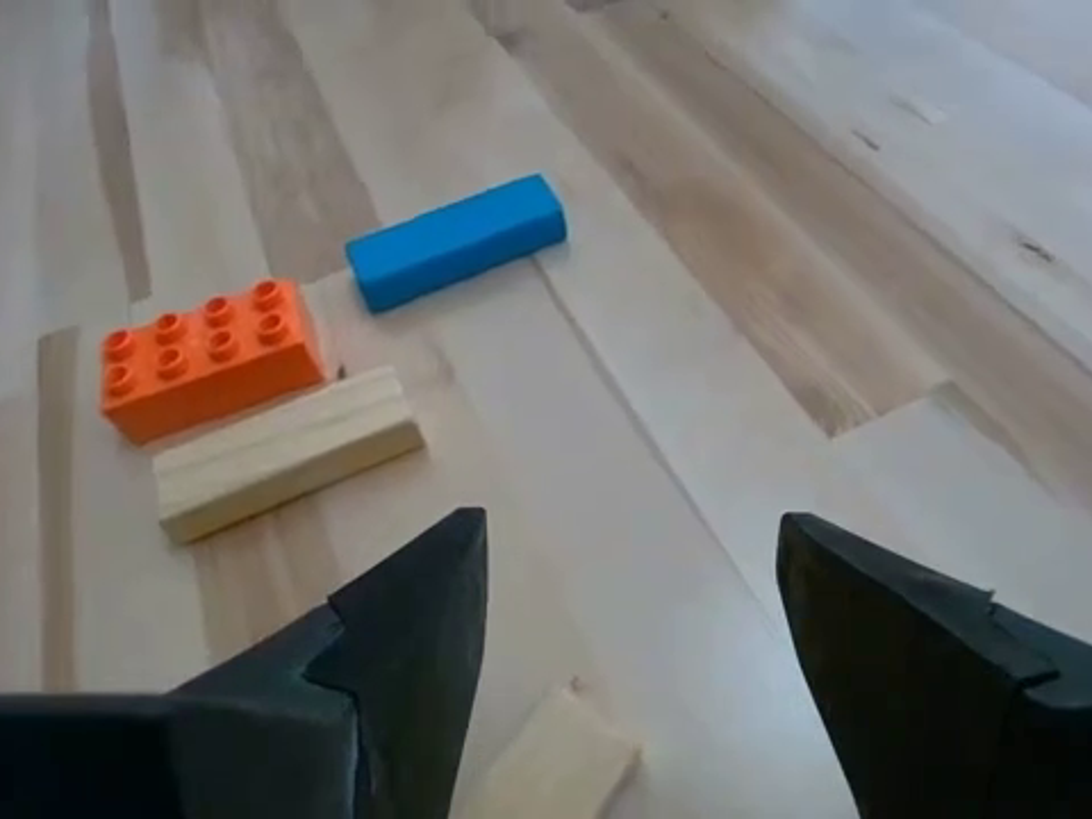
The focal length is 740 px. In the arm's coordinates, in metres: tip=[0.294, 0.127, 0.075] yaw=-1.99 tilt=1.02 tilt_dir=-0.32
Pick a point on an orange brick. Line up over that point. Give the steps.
Orange brick: at (208, 362)
Going straight down, the gripper lands at: (667, 700)
Offset right in the picture ≈ -0.132 m
Offset up in the picture ≈ 0.098 m
Picture right, in the arm's axes = (cos(yaw), sin(yaw)) = (cos(-1.99), sin(-1.99)) = (-0.407, -0.913)
Picture up, in the arm's axes = (-sin(yaw), cos(yaw)) = (0.913, -0.407)
Move = offset right · picture right + offset up · picture up = -0.132 · (-0.407, -0.913) + 0.098 · (0.913, -0.407) = (0.143, 0.081) m
New position = tip + move = (0.294, 0.127) + (0.143, 0.081) = (0.437, 0.208) m
Length of the move = √(0.143² + 0.081²) = 0.164 m
Lined up already (within 0.02 m)? 0.164 ≥ 0.02, so no
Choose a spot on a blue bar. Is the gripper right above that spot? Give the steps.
Blue bar: at (492, 228)
Going straight down, the gripper lands at: (667, 700)
Offset right in the picture ≈ -0.049 m
Offset up in the picture ≈ 0.156 m
Picture right, in the arm's axes = (cos(yaw), sin(yaw)) = (cos(-1.99), sin(-1.99)) = (-0.407, -0.913)
Picture up, in the arm's axes = (-sin(yaw), cos(yaw)) = (0.913, -0.407)
Move = offset right · picture right + offset up · picture up = -0.049 · (-0.407, -0.913) + 0.156 · (0.913, -0.407) = (0.162, -0.019) m
New position = tip + move = (0.294, 0.127) + (0.162, -0.019) = (0.456, 0.108) m
Length of the move = √(0.162² + (-0.019)²) = 0.163 m
Lined up (within 0.02 m)? 0.163 ≥ 0.02, so no
